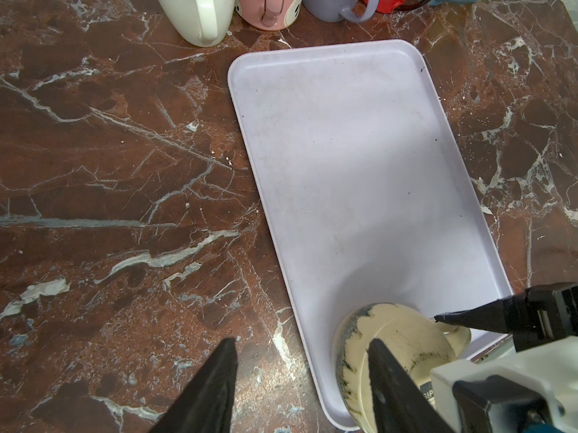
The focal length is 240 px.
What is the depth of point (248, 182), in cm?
26.1
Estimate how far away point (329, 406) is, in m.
0.240
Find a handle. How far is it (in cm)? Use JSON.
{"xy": [349, 17], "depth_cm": 30.3}
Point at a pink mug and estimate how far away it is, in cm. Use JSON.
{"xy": [267, 14], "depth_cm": 26.8}
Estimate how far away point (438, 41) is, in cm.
37.3
